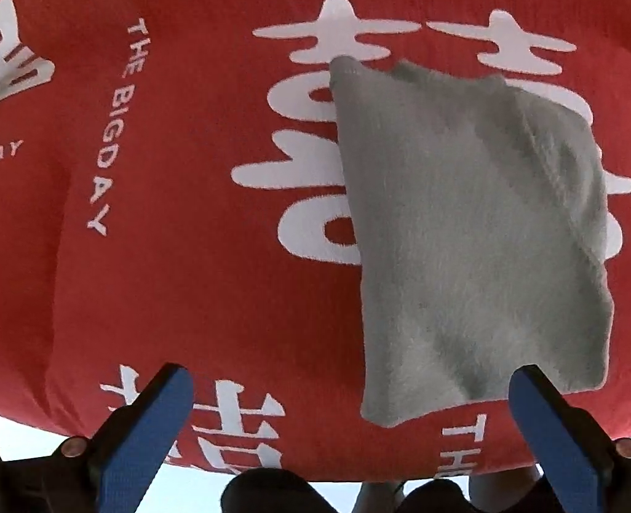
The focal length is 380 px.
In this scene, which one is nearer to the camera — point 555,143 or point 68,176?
point 555,143

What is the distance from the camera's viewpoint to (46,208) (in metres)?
0.38

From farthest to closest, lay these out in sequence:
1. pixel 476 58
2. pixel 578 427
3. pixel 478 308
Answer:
pixel 476 58 → pixel 478 308 → pixel 578 427

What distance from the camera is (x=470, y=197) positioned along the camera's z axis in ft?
0.81

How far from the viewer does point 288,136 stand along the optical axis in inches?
13.16

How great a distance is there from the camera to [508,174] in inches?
9.83

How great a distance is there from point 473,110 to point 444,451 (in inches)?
11.61

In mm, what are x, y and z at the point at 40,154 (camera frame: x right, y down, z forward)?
(-373, -134, 397)

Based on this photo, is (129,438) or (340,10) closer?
(129,438)

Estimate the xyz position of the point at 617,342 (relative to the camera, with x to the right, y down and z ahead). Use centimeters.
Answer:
(28.0, 8.2, 26.4)

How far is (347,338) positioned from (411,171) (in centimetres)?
13.8

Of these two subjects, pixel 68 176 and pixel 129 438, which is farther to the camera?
pixel 68 176

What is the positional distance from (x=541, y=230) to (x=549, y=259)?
0.89 inches

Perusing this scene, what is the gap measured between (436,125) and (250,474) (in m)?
0.35

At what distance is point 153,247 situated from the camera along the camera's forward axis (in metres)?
0.34

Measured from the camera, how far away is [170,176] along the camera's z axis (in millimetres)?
348

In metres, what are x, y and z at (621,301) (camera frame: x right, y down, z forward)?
(0.286, 0.043, 0.268)

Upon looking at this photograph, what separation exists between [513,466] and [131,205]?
18.27 inches

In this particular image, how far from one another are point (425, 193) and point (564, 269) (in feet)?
0.39

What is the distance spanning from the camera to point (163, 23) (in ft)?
1.25

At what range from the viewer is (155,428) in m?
0.09

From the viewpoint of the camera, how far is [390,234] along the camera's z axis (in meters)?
0.25

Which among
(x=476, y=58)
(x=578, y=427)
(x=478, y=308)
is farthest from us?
(x=476, y=58)
